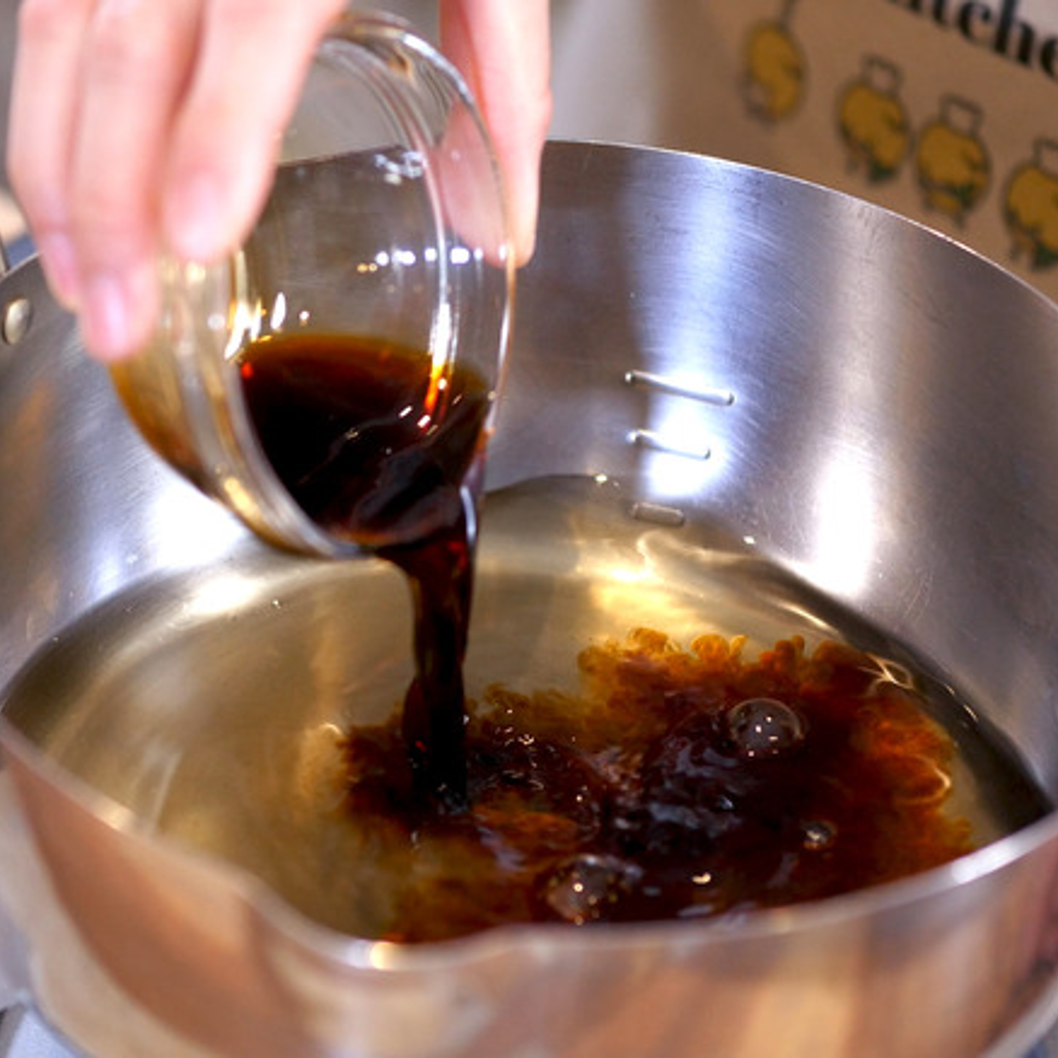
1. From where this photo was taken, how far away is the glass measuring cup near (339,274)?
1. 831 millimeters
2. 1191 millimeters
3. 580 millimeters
3. 580 millimeters
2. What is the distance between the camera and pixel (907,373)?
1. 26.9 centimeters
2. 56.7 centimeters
2. 56.7 centimeters
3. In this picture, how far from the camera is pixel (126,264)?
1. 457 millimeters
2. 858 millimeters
1. 457 millimeters
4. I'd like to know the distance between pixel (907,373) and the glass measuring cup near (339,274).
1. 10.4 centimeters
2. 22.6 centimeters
1. 10.4 centimeters
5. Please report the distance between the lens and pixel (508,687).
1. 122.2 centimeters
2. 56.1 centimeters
2. 56.1 centimeters
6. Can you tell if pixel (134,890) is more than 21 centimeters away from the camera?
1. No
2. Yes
2. Yes
